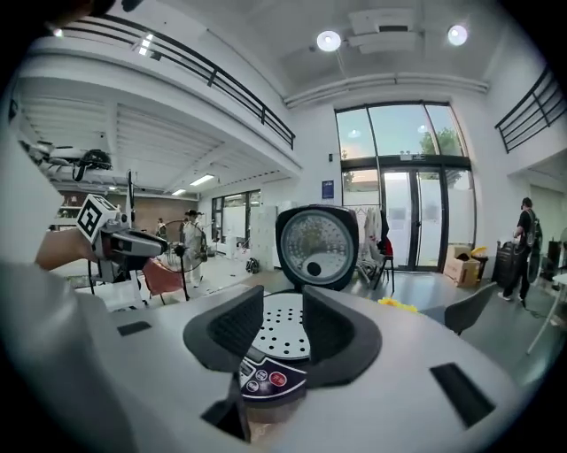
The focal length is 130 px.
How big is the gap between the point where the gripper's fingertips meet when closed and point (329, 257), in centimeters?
31.2

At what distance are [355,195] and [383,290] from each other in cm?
215.9

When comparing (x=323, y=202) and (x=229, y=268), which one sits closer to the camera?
(x=323, y=202)

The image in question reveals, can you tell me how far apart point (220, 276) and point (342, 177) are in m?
3.979

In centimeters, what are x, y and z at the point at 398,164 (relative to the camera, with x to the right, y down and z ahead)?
(263.6, -136.2, 240.5)

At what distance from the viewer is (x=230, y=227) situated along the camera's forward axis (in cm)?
527.1

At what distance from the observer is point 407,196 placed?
238.7 centimetres

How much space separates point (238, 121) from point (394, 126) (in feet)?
12.082

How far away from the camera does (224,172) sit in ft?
12.148

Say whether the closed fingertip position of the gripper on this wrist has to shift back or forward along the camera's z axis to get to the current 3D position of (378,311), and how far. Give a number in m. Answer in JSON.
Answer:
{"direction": "back", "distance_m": 0.058}

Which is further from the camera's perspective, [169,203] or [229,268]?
[169,203]

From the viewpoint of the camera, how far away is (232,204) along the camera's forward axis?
527.7 centimetres

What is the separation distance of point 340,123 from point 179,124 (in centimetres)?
382.4

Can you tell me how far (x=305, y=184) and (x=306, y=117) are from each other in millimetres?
2155

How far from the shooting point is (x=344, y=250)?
0.351 m

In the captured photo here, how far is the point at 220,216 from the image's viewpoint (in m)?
5.438

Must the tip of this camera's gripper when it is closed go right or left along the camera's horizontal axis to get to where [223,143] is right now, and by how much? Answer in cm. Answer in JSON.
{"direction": "left", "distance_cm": 113.8}

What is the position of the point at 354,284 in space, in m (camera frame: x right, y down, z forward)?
(1.314, 1.154, 2.206)

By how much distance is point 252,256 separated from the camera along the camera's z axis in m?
3.792

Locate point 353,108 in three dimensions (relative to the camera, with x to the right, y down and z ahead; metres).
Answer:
(1.959, -3.272, 2.879)

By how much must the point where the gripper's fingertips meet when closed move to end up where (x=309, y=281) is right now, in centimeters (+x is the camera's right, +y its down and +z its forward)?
(9.1, 14.3, 31.2)

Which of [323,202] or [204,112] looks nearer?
[204,112]

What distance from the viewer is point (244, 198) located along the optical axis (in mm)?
4952

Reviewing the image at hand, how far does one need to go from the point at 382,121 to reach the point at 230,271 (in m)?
5.804

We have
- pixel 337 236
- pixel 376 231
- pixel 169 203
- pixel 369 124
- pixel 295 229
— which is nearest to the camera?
pixel 337 236

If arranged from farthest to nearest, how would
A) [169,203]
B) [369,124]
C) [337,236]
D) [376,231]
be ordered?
[169,203] → [369,124] → [376,231] → [337,236]

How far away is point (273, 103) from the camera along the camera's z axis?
288.7 centimetres
